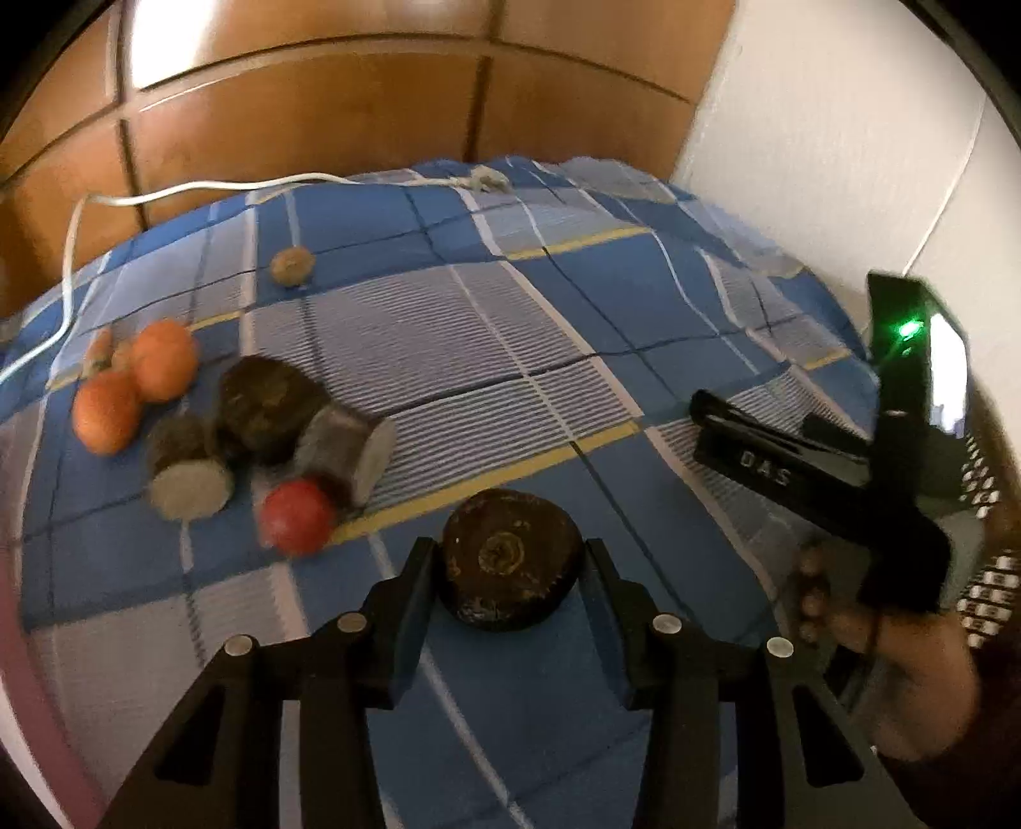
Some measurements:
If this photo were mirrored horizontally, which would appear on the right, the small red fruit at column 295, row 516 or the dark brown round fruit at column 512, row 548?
The small red fruit

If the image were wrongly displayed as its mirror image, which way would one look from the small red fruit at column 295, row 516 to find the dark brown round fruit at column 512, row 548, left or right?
Left

